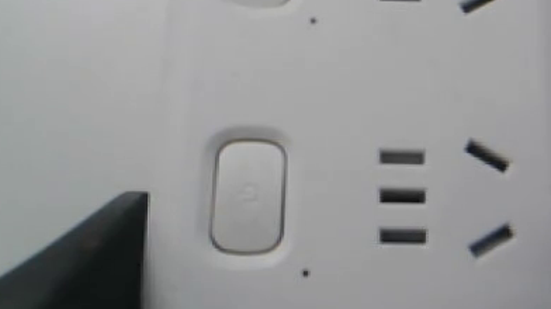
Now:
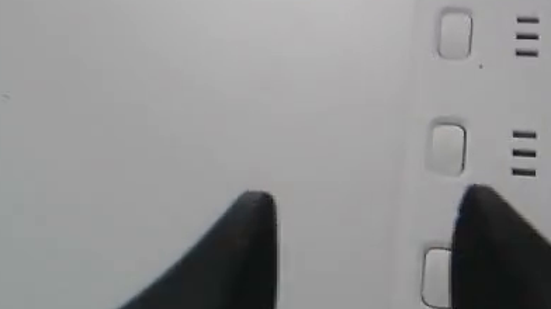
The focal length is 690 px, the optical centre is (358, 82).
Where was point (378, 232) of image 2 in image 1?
[130, 133]
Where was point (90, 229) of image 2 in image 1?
out of view
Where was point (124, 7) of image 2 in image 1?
out of view
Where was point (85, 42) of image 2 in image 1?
out of view
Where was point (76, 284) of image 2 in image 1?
out of view
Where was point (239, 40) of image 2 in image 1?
out of view
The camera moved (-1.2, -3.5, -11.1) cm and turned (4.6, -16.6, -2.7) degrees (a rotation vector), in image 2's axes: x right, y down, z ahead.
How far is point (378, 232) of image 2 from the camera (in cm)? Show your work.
In image 1: (130, 133)
Lens distortion: small
Without the rotation = (130, 133) rotated by (-4.6, 16.6, 2.7) degrees = (333, 180)
Parallax in y = 180 - 232 = -52 px
Pixels from centre = 180 - 82 = 98 px
Depth = (focal length × move down - pixels from centre × move ahead) / parallax = (690 × (-3.5) - 98 × (-11.1)) / (-52) = (-2415 - (-1087.8)) / (-52) = -1327.2 / (-52) = 25.5 cm
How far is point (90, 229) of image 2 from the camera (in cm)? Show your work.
In image 1: out of view, so can't triangulate
Depth ≈ 27.1 cm
